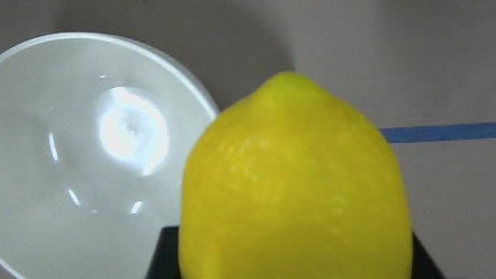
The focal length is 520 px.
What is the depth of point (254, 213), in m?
0.129
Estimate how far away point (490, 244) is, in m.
0.329
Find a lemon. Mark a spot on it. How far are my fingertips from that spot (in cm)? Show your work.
Where the fingertips would meet: at (284, 252), depth ≈ 16.0 cm
Lemon: at (296, 237), depth ≈ 12.7 cm
Ahead = object depth − fingertip depth = 12.7 − 16.0 = -3.3 cm
Right of the fingertips ≈ 0.1 cm
Down from the fingertips ≈ -1.6 cm
Straight-line distance = √(ahead² + right² + down²) = √((-3.3)² + 0.1² + (-1.6)²) = 3.7 cm
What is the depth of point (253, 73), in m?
0.321
